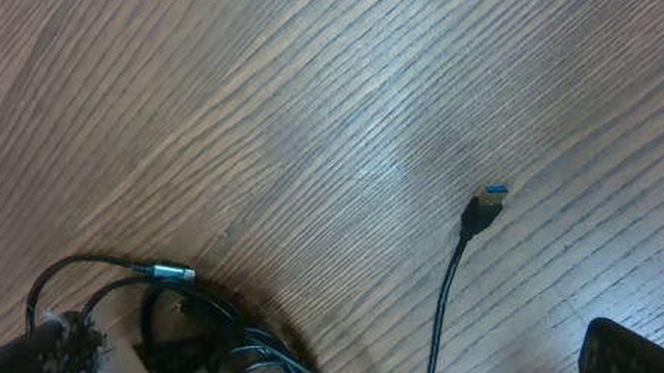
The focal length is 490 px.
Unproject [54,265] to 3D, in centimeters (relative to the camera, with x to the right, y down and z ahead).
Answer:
(-21.5, 6.1, 38.5)

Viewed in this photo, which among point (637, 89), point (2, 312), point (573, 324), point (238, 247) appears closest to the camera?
point (637, 89)

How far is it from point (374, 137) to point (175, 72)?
5.57 inches

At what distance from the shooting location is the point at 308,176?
315 millimetres

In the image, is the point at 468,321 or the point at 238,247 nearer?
the point at 468,321

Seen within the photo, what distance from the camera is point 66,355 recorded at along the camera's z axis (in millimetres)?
83

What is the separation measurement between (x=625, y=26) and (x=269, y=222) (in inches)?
9.48

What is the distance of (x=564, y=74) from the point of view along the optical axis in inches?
10.34

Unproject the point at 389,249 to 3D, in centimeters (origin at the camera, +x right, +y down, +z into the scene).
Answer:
(3.7, 4.0, 31.0)

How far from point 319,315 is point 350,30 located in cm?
18.7

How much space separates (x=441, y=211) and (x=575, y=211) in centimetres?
7.6

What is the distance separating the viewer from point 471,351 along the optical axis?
12.19 inches

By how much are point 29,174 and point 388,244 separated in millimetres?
278

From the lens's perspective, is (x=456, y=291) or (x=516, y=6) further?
(x=456, y=291)

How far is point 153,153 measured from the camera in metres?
0.342

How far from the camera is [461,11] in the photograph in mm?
270

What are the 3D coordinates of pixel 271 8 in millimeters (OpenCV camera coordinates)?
(-38, -111, 299)

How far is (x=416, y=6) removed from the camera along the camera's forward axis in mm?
276

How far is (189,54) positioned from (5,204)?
0.202m

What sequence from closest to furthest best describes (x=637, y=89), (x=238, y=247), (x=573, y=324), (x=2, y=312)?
1. (x=637, y=89)
2. (x=573, y=324)
3. (x=238, y=247)
4. (x=2, y=312)

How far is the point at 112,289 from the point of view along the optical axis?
14.74 inches

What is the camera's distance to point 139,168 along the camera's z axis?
0.347 meters

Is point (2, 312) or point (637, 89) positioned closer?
point (637, 89)
